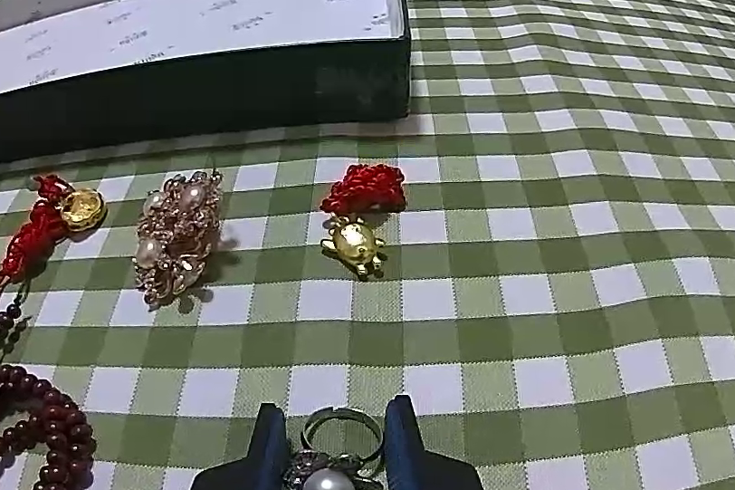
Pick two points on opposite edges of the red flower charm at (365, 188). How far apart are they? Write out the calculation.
True size ≈ 2.3 cm
Opposite edges: (330, 192), (402, 185)
Apparent size = √((402 - 330)² + (192 - 185)²) = 72 px
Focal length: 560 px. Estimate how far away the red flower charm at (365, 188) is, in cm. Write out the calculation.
Distance from the camera = focal length × true size / apparent size = 560 × 2.3 / 72 = 17.9 cm
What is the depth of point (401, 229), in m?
0.172
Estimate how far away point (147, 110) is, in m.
0.204
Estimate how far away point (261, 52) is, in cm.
18.4
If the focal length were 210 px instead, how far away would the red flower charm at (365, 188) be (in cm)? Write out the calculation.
Distance from the camera = focal length × true size / apparent size = 210 × 2.3 / 72 = 6.7 cm
